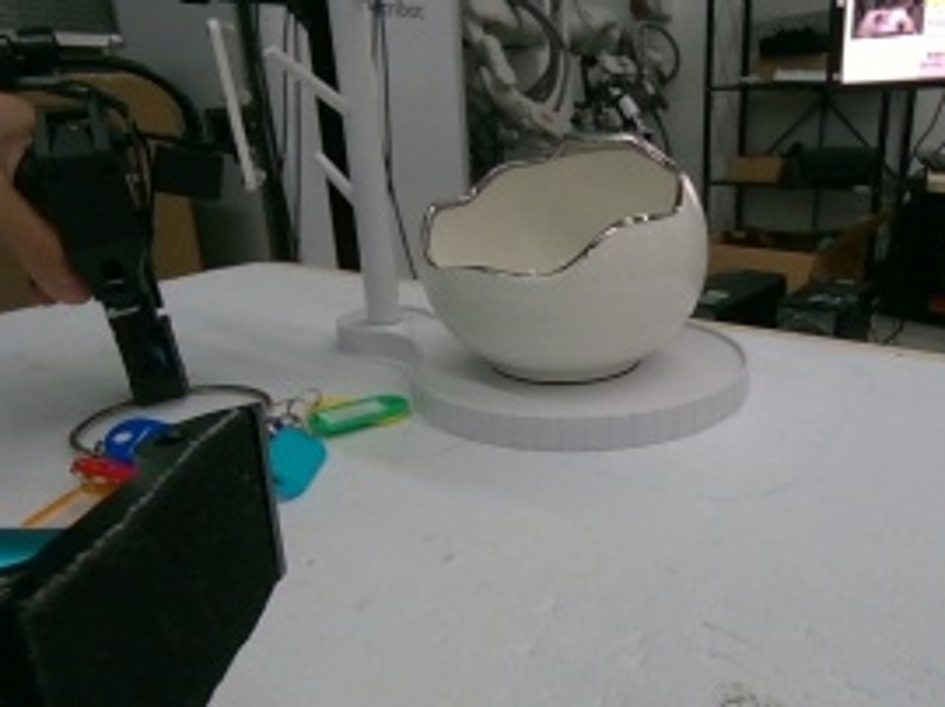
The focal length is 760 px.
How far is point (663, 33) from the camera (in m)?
3.03
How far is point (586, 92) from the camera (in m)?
2.88
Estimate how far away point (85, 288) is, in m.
0.32
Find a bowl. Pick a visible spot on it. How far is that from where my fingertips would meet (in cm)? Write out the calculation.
Where the fingertips would meet: pixel (615, 446), depth ≈ 11.2 cm
Bowl: pixel (565, 271), depth ≈ 29.8 cm
Ahead = object depth − fingertip depth = 29.8 − 11.2 = 18.6 cm
Right of the fingertips ≈ -0.5 cm
Down from the fingertips ≈ -5.8 cm
Total distance = √(ahead² + right² + down²) = √(18.6² + (-0.5)² + (-5.8)²) = 19.5 cm
